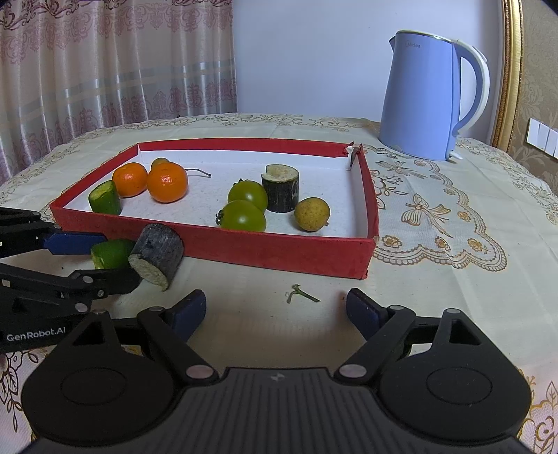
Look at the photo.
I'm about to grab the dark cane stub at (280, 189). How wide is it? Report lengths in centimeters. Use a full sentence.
The real-world width of the dark cane stub at (280, 189) is close to 3.2 cm.

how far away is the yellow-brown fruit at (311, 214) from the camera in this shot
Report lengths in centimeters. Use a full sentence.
The distance between the lens and the yellow-brown fruit at (311, 214) is 20.8 cm.

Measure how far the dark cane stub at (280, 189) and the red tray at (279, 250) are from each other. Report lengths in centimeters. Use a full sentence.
A string stretched from the dark cane stub at (280, 189) to the red tray at (279, 250) would measure 7.9 cm.

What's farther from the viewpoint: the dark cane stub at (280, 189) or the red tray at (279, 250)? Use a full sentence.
As for the dark cane stub at (280, 189) and the red tray at (279, 250), the farther away is the dark cane stub.

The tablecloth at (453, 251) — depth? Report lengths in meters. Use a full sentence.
Along the camera's viewing axis, the tablecloth at (453, 251) is 0.198 m out.

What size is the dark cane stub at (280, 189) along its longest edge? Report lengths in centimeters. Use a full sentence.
The overall length of the dark cane stub at (280, 189) works out to 4.8 cm.

